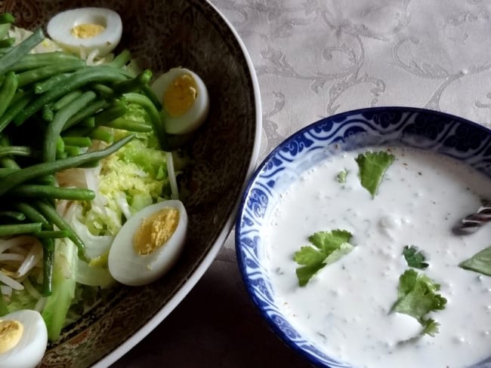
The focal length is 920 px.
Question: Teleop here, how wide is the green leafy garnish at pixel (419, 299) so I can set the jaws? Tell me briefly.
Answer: Just about 1.0 inches.

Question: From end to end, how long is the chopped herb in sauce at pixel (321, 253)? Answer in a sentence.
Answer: It measures roughly 1.4 inches.

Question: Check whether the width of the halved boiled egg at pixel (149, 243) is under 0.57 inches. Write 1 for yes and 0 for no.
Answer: 0

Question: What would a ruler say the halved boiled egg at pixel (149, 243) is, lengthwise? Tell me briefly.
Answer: 2.1 inches.

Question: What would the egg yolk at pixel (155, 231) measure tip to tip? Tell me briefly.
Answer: Approximately 1.3 inches.

